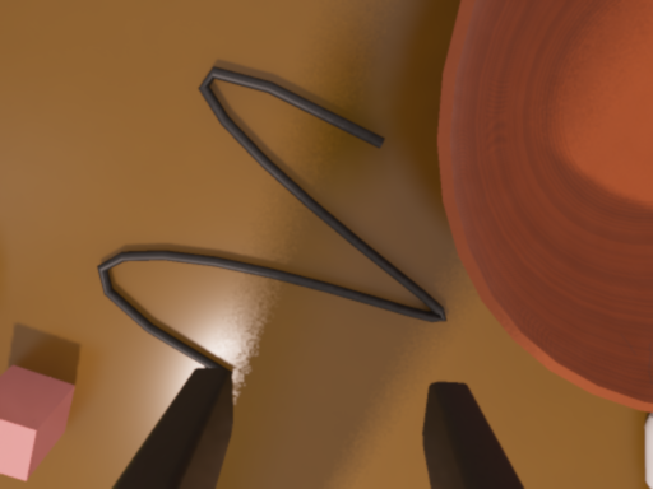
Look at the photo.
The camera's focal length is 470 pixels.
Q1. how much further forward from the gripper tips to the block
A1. About 86 mm.

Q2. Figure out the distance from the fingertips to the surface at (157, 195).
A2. About 130 mm.

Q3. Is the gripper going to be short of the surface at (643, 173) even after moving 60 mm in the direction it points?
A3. Yep.

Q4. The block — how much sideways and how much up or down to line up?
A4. Left by 124 mm; down by 79 mm.

